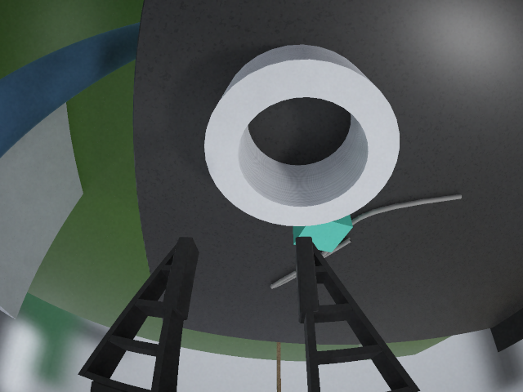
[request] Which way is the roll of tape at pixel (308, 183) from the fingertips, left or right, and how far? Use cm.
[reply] Estimate: 3.4cm right.
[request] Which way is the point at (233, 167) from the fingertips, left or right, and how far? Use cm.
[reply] Estimate: 1.3cm left.
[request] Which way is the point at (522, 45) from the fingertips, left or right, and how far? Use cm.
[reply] Estimate: 21.3cm right.
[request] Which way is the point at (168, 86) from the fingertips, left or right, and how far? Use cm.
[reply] Estimate: 6.4cm left.
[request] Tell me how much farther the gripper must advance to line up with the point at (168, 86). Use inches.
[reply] Around 4.4in to go.
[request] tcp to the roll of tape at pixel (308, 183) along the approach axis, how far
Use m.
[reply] It's 0.084m.
